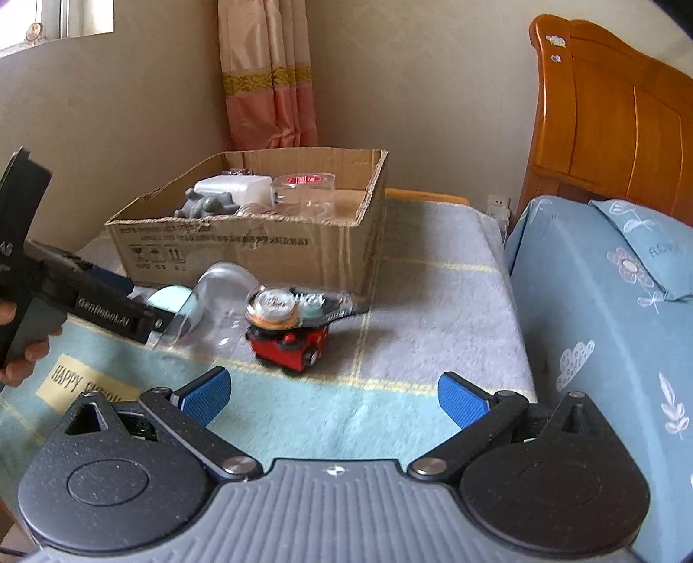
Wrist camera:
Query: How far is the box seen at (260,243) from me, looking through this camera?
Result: It's 23.8 cm away.
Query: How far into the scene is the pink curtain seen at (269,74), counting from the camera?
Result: It's about 64.4 cm away.
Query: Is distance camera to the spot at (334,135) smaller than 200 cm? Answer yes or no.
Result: yes
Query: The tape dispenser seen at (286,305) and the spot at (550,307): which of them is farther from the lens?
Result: The spot at (550,307) is farther.
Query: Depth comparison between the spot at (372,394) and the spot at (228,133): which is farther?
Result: The spot at (228,133), by depth.
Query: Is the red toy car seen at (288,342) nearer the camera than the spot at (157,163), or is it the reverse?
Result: The red toy car seen at (288,342) is closer to the camera.
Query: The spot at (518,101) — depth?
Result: Around 78.5 cm.
